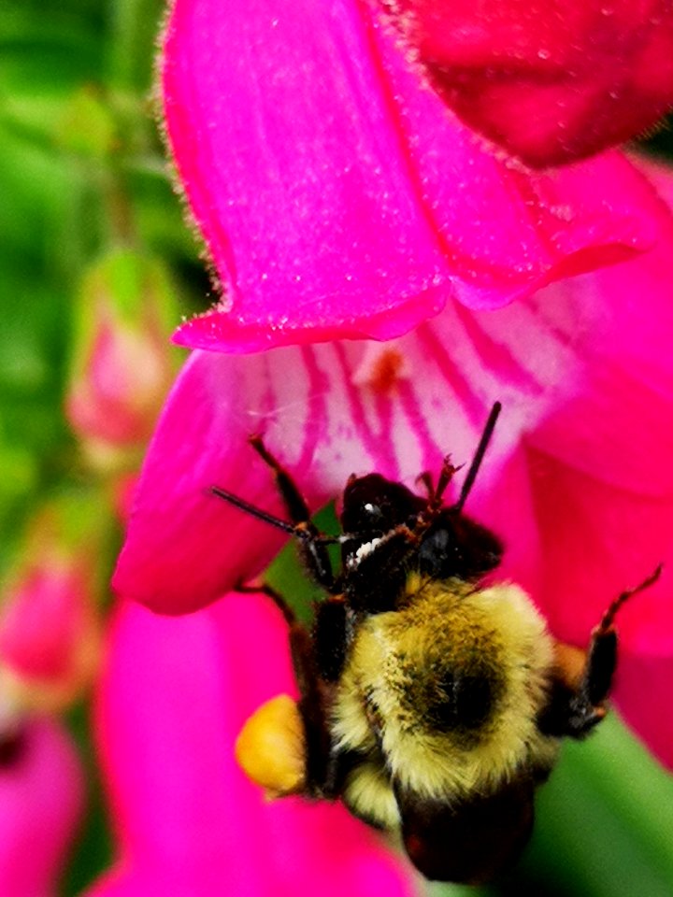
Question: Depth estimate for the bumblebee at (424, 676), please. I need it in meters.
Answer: About 0.079 meters

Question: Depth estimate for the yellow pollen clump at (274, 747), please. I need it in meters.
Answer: About 0.084 meters

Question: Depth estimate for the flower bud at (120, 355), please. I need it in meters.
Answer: About 0.099 meters

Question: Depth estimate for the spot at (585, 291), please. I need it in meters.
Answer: About 0.082 meters

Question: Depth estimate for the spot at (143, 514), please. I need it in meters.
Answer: About 0.079 meters

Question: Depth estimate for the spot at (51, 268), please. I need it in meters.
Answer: About 0.117 meters

